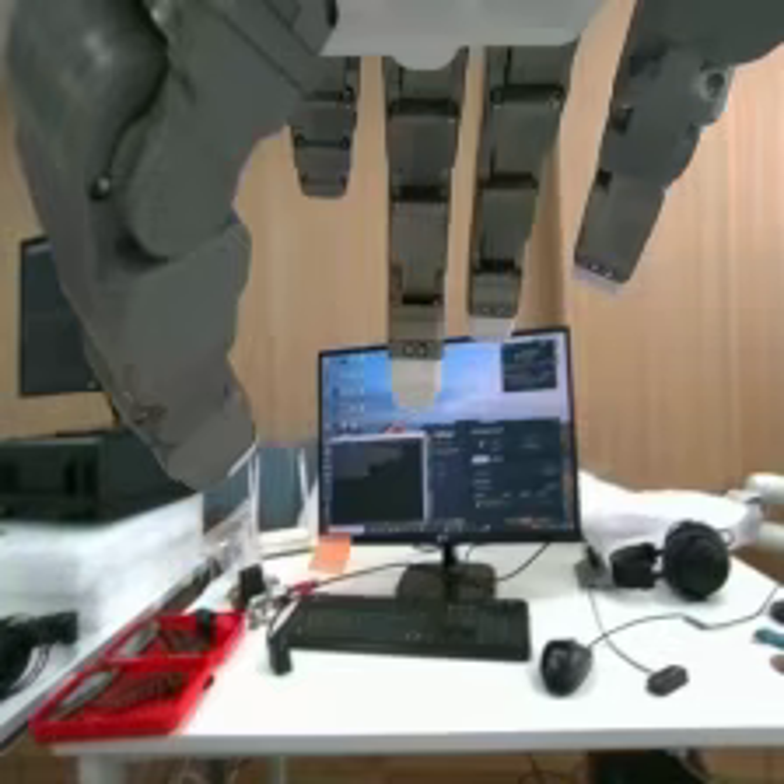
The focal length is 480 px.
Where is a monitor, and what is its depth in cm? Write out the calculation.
Location: (495, 456)
Opposite edges: (320, 449), (571, 435)
Apparent size = √((571 - 320)² + (449 - 435)²) = 251 px
Physical size ≈ 52.8 cm
Distance = focal length · physical size / apparent size = 480 · 52.8 / 251 = 101.0 cm
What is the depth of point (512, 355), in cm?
98.6
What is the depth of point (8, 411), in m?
2.657
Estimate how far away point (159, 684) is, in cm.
72.9
